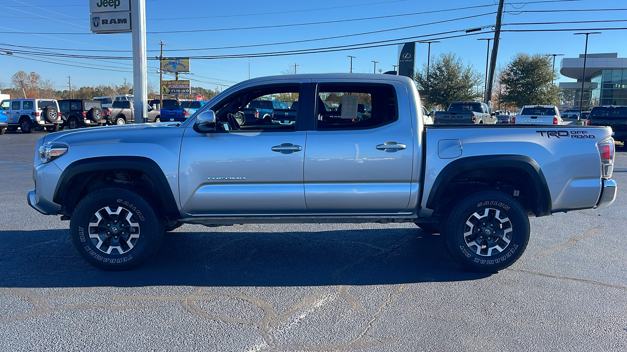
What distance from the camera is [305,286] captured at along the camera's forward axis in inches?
169

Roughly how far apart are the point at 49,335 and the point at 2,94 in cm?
6945

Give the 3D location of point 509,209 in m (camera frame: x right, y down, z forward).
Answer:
(1.91, 0.32, 4.53)

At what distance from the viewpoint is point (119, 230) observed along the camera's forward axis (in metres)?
4.58

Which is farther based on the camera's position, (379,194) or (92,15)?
(92,15)

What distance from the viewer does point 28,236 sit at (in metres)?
5.82

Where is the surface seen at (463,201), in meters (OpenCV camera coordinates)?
(1.48, 0.25, 4.59)

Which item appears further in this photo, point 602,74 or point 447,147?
point 602,74

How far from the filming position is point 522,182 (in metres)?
4.73

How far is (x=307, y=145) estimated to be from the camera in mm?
4473

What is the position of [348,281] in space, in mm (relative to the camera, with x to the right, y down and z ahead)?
(337, 1007, 4414)

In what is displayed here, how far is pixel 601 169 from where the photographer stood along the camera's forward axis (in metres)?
4.51

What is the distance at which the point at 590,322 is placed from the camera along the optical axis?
11.8ft

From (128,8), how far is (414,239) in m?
12.7

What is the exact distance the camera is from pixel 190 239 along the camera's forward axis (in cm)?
583

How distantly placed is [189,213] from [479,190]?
9.62 feet

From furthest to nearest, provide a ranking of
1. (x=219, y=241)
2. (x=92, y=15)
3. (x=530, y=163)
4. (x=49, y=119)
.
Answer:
(x=49, y=119), (x=92, y=15), (x=219, y=241), (x=530, y=163)

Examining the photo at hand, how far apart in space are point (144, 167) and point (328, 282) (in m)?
2.07

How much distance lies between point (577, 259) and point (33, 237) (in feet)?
21.0

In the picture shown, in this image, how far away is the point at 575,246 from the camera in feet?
18.4

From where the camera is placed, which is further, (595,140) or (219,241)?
(219,241)

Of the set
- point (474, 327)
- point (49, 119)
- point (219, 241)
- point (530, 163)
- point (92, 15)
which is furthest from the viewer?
point (49, 119)

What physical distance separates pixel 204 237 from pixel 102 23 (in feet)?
38.9
